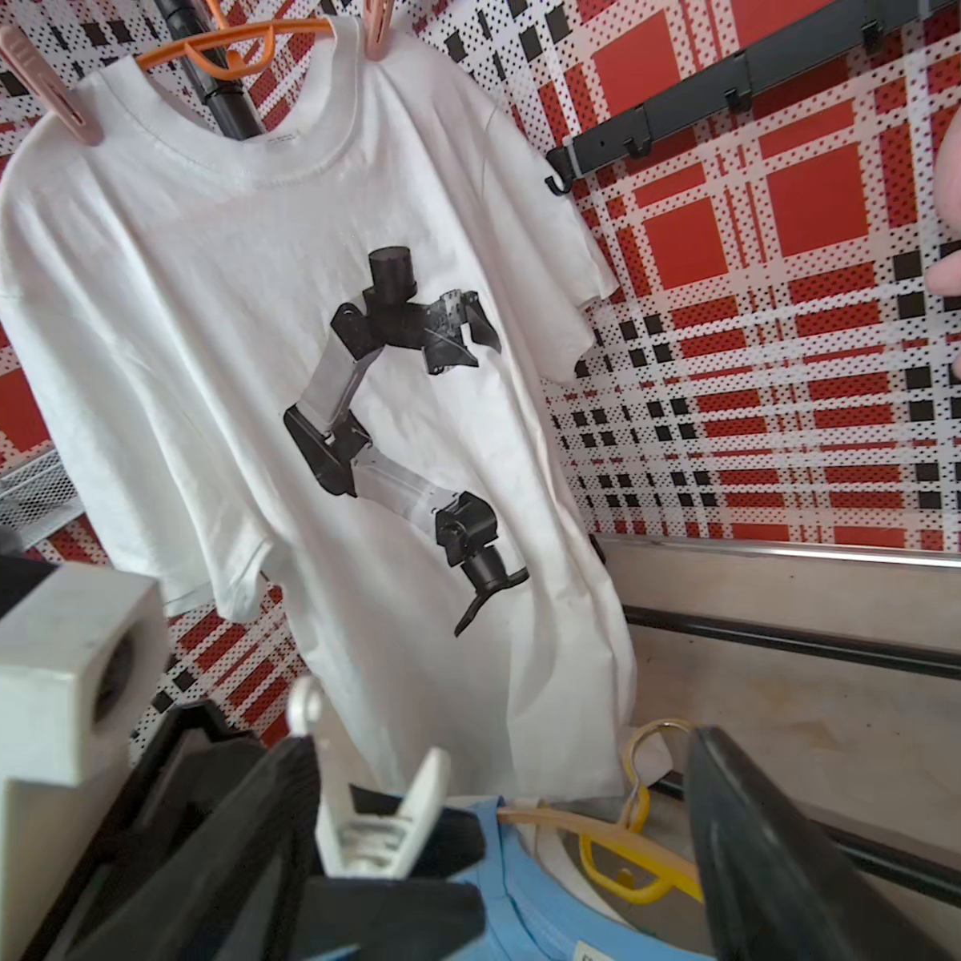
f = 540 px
Input: If a printed copy of the photo were rotated by 180 degrees twice, where would the white t-shirt at 182,245 be, right or left?
Options: right | left
Output: left
Input: If a printed copy of the photo were rotated by 180 degrees once, where would the white t-shirt at 182,245 be, left or right?
Options: left | right
Output: right
